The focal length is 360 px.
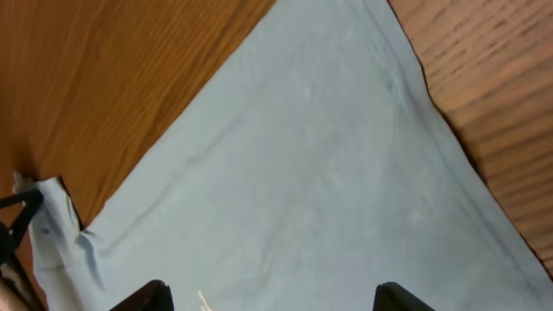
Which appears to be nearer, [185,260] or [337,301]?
[337,301]

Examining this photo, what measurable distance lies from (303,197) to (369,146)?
59 mm

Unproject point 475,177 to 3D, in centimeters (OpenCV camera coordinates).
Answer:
(9.6, 1.1, 17.3)

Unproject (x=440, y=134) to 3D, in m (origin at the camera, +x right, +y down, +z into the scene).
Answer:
(0.081, -0.010, 0.178)

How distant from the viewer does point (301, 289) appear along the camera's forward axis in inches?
10.05

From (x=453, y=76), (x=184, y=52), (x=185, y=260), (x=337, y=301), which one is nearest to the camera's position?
(x=453, y=76)

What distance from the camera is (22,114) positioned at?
46.0 centimetres

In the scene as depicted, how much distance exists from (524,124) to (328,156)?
0.323ft

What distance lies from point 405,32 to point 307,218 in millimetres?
125

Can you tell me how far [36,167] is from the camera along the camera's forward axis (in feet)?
1.566

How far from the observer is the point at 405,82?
18.2 cm

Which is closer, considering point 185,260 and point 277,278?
point 277,278

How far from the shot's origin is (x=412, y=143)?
18.7cm

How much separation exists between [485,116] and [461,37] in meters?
0.038

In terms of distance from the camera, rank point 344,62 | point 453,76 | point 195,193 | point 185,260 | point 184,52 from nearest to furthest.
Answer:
point 453,76, point 344,62, point 184,52, point 195,193, point 185,260

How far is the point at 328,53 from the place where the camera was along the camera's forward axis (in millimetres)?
202

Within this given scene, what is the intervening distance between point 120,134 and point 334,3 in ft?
0.789

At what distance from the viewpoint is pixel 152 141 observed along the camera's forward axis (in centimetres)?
31.4

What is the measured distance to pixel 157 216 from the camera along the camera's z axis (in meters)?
0.337

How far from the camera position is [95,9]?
314 millimetres

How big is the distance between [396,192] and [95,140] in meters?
0.308

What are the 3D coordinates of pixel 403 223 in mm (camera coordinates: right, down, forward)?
(71, 38, 200)

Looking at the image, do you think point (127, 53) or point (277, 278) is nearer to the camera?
point (277, 278)
